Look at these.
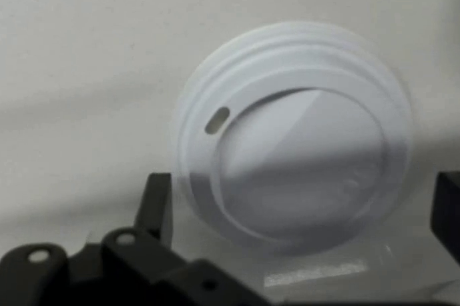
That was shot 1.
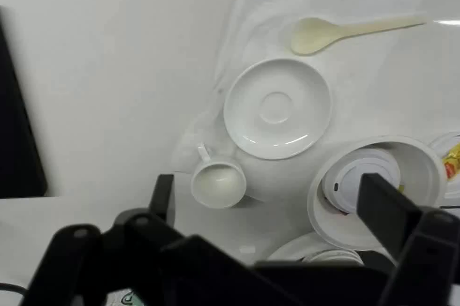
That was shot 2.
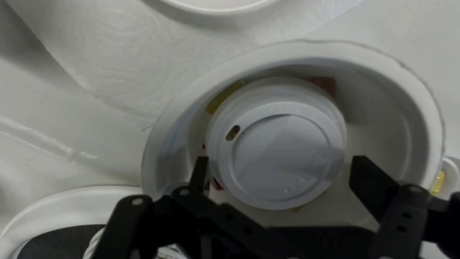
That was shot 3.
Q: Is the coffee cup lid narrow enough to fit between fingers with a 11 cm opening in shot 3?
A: Yes
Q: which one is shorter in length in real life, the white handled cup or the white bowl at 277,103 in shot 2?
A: The white handled cup
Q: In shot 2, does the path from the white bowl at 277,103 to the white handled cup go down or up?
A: Down
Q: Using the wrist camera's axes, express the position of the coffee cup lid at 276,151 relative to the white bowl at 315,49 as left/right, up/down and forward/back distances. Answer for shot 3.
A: Left 0.6 cm, then down 4.4 cm, then forward 5.4 cm
